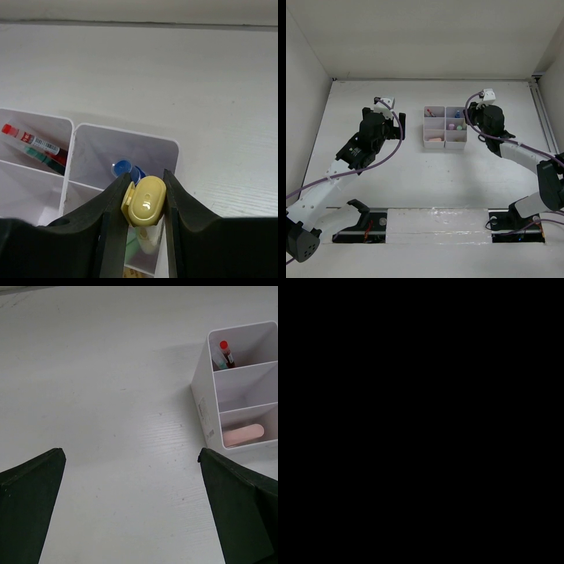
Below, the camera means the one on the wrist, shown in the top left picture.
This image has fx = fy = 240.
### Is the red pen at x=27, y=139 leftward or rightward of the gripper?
Left.

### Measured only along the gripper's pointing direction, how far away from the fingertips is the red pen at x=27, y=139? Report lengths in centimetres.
8.0 centimetres.

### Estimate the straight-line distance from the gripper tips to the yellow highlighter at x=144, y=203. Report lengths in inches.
1.7 inches.

